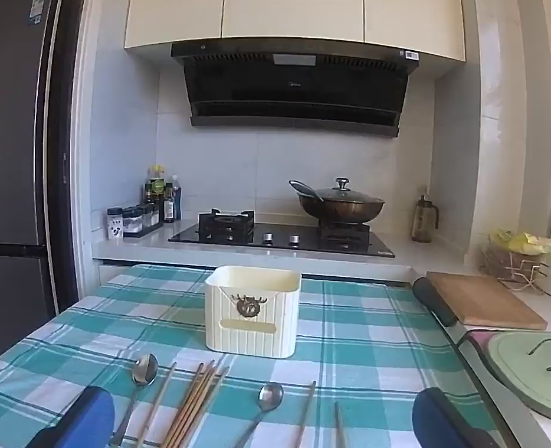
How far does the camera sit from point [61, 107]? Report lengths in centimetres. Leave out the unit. 97.0
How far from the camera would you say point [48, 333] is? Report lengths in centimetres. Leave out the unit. 59.9
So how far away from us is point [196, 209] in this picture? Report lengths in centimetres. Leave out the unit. 165.3
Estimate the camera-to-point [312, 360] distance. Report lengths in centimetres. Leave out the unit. 59.6
